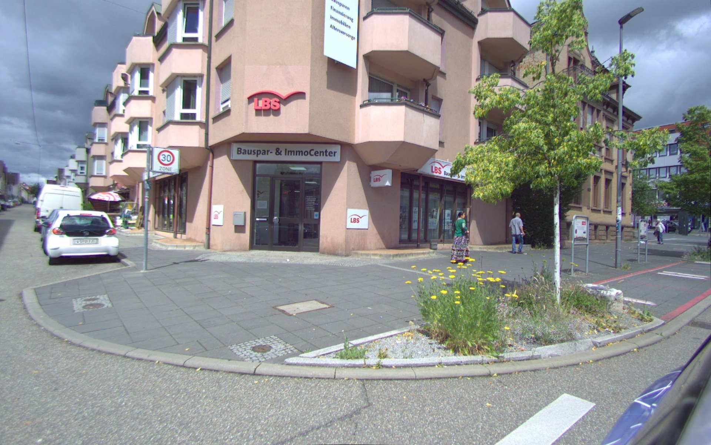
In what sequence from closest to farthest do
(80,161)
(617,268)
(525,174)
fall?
(525,174)
(617,268)
(80,161)

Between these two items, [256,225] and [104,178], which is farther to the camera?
[104,178]

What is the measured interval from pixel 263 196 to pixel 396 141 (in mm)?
6084

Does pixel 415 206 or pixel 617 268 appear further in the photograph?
pixel 415 206

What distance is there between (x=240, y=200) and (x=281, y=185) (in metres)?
4.26

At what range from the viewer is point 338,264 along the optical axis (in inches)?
393

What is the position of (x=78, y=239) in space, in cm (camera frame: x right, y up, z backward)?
(-751, -55, -1015)

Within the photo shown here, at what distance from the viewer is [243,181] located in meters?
12.3

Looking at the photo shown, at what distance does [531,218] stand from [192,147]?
52.8 feet

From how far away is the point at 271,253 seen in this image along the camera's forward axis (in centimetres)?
1151

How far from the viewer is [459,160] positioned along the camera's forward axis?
659 cm

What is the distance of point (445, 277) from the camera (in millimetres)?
8646

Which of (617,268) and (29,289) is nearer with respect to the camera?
(29,289)

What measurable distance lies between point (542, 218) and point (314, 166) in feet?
39.3

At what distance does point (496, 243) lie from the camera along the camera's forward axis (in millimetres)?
17755

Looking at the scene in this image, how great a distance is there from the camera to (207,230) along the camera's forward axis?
13.2 meters

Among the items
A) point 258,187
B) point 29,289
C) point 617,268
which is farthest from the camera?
point 258,187

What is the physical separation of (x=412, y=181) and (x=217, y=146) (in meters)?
7.42

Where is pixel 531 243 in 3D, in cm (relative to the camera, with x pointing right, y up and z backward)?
(917, -121, -1862)

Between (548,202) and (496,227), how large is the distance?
9.19 ft

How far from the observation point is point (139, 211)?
21.5 m

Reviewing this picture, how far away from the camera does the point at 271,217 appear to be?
14980 millimetres

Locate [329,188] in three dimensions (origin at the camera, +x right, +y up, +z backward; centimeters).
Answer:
(-71, 93, -1206)
